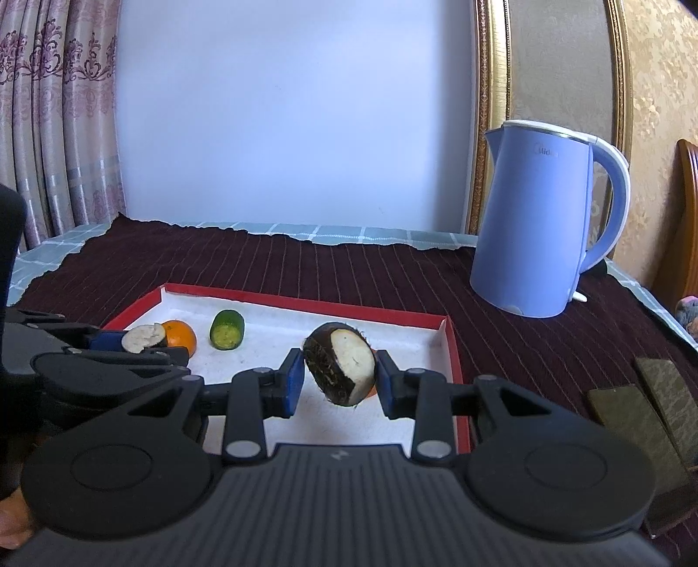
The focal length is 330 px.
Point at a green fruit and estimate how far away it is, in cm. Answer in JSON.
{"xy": [226, 333], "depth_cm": 27.8}
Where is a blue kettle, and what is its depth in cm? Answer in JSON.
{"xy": [532, 254], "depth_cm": 32.7}
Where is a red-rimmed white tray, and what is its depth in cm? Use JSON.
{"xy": [277, 323], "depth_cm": 31.9}
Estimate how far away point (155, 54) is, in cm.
75.9
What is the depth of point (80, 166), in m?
0.838
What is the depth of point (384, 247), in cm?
51.6
